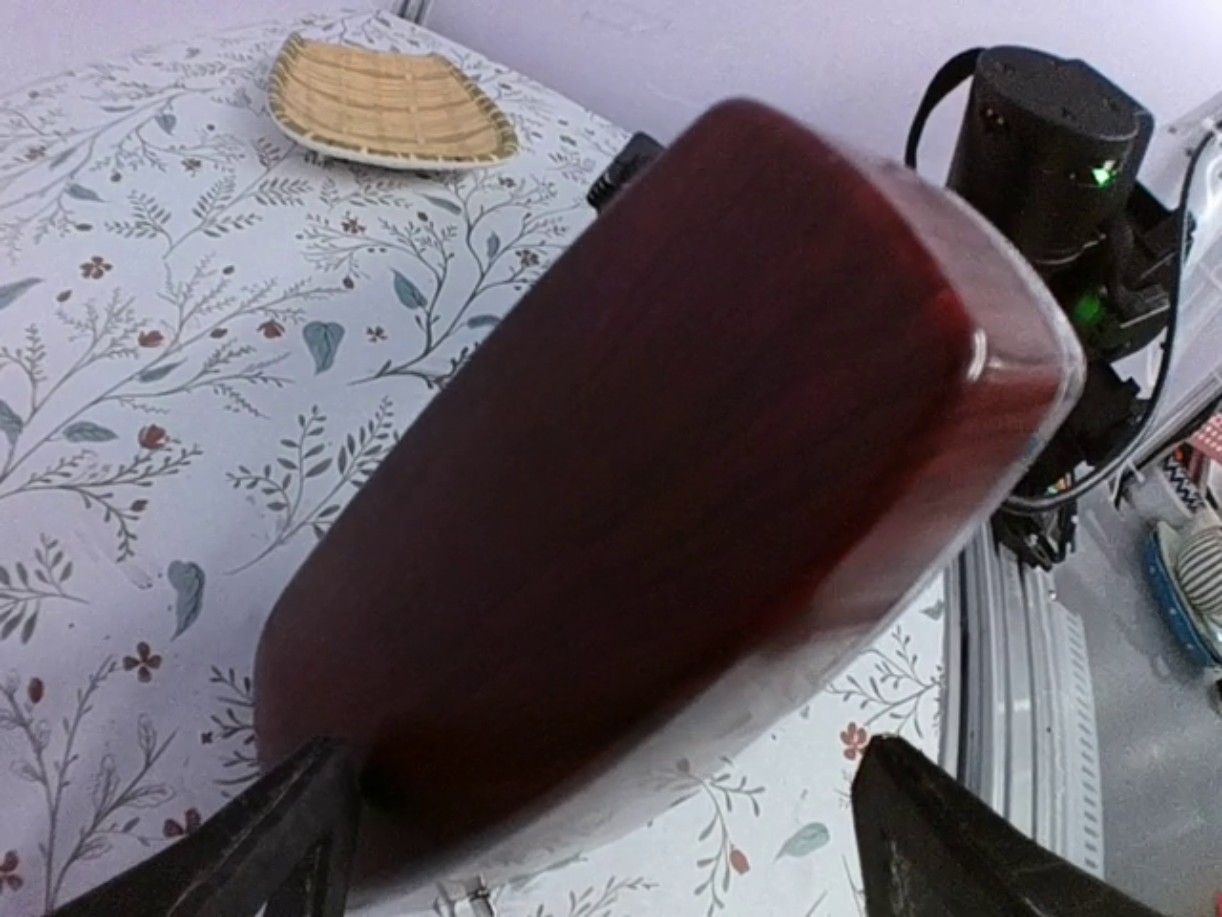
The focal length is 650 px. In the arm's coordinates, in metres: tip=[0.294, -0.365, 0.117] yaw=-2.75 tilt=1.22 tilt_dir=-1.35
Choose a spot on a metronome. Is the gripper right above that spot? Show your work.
Metronome: at (650, 478)
Going straight down, the gripper lands at: (448, 848)
Error right in the picture: about -0.017 m (as if seen from straight overhead; perspective puts the point's pixel right of the landing spot)
Error up in the picture: about 0.021 m
Picture right, in the arm's axes = (cos(yaw), sin(yaw)) = (cos(-2.75), sin(-2.75)) = (-0.924, -0.382)
Picture up, in the arm's axes = (-sin(yaw), cos(yaw)) = (0.382, -0.924)
Move = error right * picture right + error up * picture up = -0.017 * (-0.924, -0.382) + 0.021 * (0.382, -0.924) = (0.024, -0.013) m
Target = tip + move = (0.294, -0.365) + (0.024, -0.013) = (0.318, -0.378) m
Length of the move = sqrt(0.024^2 + (-0.013)^2) = 0.027 m
Lined up (within 0.02 m)? 0.027 >= 0.02, so no
